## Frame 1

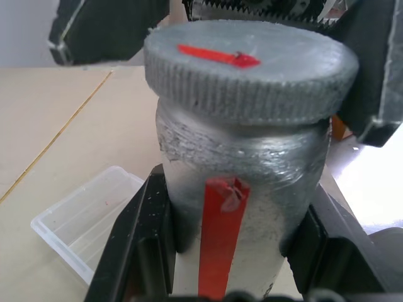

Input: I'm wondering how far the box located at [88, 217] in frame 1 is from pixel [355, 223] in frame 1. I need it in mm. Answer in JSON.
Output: {"estimate_mm": 249}
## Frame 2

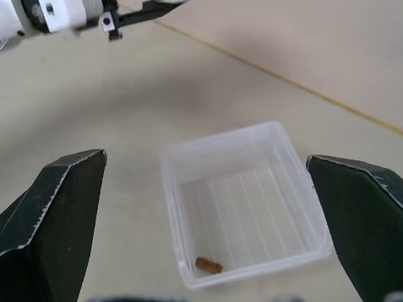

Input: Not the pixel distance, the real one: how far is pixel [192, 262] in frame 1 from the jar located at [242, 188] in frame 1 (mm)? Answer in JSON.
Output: {"estimate_mm": 35}
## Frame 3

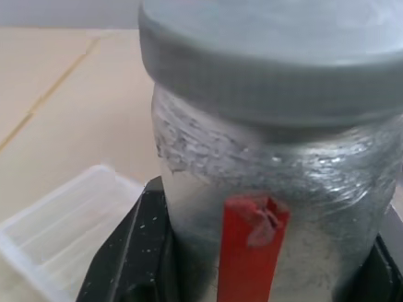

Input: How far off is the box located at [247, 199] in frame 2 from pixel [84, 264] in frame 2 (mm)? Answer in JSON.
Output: {"estimate_mm": 205}
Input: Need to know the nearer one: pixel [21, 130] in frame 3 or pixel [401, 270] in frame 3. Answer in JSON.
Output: {"estimate": "pixel [401, 270] in frame 3"}
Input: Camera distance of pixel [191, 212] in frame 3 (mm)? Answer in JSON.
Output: {"estimate_mm": 61}
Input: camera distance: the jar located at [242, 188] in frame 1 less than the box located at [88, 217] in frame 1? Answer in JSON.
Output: {"estimate": true}
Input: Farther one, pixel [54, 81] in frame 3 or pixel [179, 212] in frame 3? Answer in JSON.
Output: {"estimate": "pixel [54, 81] in frame 3"}
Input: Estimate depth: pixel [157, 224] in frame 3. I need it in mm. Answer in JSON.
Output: {"estimate_mm": 70}
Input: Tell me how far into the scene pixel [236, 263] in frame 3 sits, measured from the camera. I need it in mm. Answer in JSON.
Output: {"estimate_mm": 60}
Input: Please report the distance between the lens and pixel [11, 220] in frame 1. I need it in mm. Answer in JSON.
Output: {"estimate_mm": 254}
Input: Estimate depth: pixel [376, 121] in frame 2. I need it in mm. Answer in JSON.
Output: {"estimate_mm": 314}
